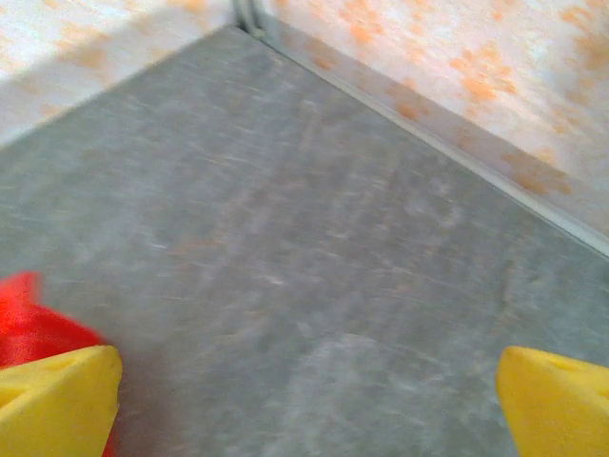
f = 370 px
Pixel (x=403, y=188) has a depth from the camera of 11.4 inches.
Measured from the camera, pixel (x=48, y=381) is 2.8 inches away.
Between pixel (x=485, y=330) and pixel (x=447, y=70), the object deeper in the scene is pixel (x=447, y=70).
Comparing pixel (x=342, y=137) and pixel (x=79, y=329), the more distant object is pixel (x=342, y=137).
Pixel (x=551, y=329) has a depth from the camera of 8.5 inches.
